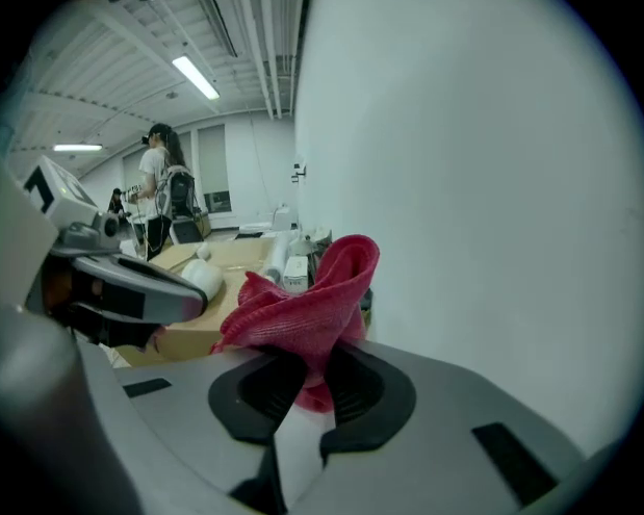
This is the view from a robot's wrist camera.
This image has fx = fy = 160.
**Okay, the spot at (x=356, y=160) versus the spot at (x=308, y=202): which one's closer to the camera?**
Comparing how far the spot at (x=356, y=160) and the spot at (x=308, y=202) are from the camera, the nearer is the spot at (x=356, y=160).

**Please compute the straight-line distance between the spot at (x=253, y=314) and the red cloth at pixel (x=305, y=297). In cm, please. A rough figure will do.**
The real-world distance between the spot at (x=253, y=314) and the red cloth at pixel (x=305, y=297) is approximately 3 cm.

